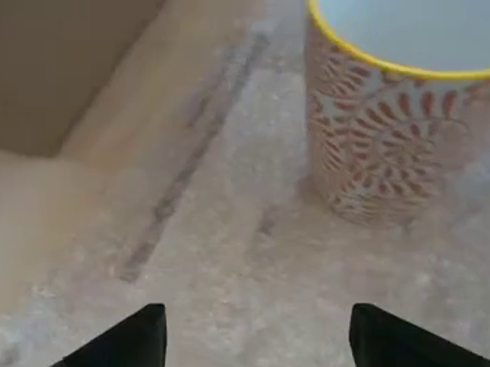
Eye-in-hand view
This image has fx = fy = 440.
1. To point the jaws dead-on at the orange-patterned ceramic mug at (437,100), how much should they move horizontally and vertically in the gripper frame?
right: 2.2 in, up: 2.0 in
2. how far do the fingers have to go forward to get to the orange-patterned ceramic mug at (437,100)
1.9 in
